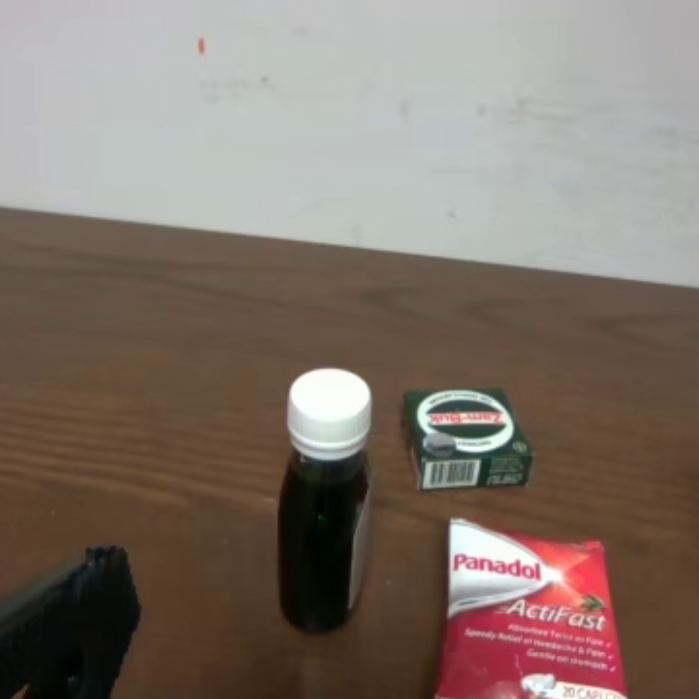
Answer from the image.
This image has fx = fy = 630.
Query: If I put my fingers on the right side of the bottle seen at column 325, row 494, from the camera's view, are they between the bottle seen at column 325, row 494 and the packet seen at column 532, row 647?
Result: yes
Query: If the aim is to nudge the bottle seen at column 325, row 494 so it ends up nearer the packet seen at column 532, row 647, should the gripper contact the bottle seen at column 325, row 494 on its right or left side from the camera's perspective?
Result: left
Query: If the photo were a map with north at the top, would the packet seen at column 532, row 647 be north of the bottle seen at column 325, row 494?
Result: no
